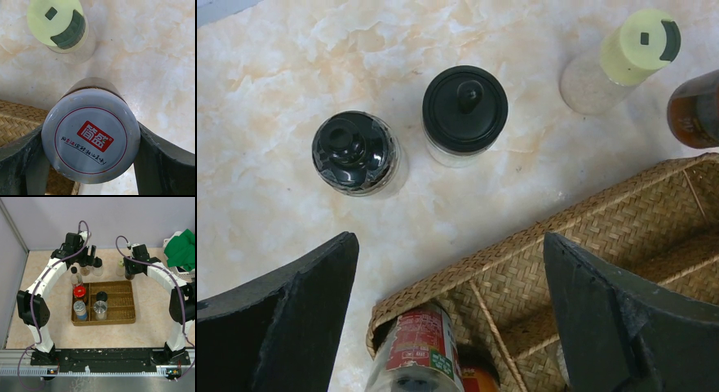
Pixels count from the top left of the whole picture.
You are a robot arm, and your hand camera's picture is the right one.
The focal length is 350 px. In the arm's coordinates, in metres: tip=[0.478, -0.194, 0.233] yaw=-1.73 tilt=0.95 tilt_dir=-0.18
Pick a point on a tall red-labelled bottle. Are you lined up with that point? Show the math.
Tall red-labelled bottle: pixel (419, 351)
Spot straight below the gripper: (443, 232)
Gap right in the image ~ -0.016 m
Gap up in the image ~ -0.072 m
Image right, in the arm's axes = (cos(yaw), sin(yaw)) = (cos(-1.73), sin(-1.73)) = (-0.159, -0.987)
Image up, in the arm's axes = (-sin(yaw), cos(yaw)) = (0.987, -0.159)
Move = gap right * image right + gap up * image up = -0.016 * (-0.159, -0.987) + (-0.072) * (0.987, -0.159) = (-0.069, 0.027) m
Goal = tip + move = (0.478, -0.194) + (-0.069, 0.027) = (0.409, -0.167) m
Distance to move = sqrt((-0.069)**2 + 0.027**2) = 0.074 m
Lined up (within 0.02 m)? 0.074 >= 0.02, so no
